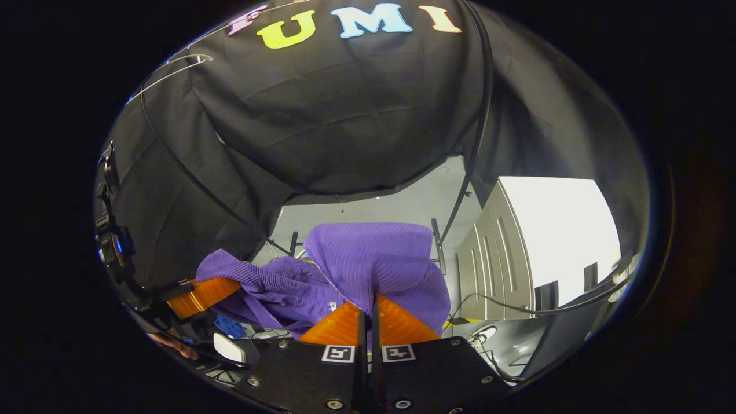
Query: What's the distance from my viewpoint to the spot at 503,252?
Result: ~0.347 m
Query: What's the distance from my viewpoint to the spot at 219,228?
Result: ~0.796 m
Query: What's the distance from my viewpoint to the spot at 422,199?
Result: ~0.980 m
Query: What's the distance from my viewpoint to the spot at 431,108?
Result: ~0.817 m
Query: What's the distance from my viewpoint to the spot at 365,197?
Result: ~1.061 m
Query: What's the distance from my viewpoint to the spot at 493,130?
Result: ~0.852 m
